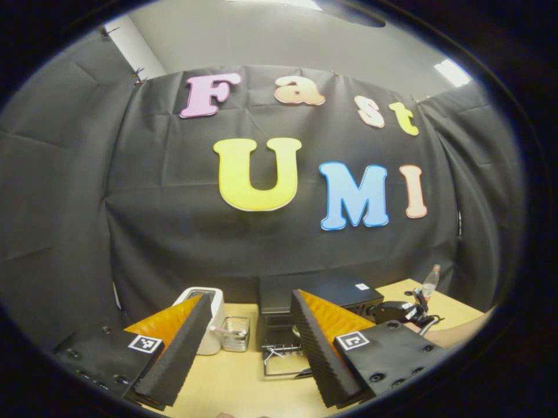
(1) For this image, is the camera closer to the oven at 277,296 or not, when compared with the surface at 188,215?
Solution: yep
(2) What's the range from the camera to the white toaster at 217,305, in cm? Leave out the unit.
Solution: 43.0
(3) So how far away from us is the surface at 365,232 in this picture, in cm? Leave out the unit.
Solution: 77.8
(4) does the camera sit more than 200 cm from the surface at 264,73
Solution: nope
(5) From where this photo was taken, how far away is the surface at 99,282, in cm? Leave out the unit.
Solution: 40.8
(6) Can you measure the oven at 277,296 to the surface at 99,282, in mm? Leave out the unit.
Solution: 688
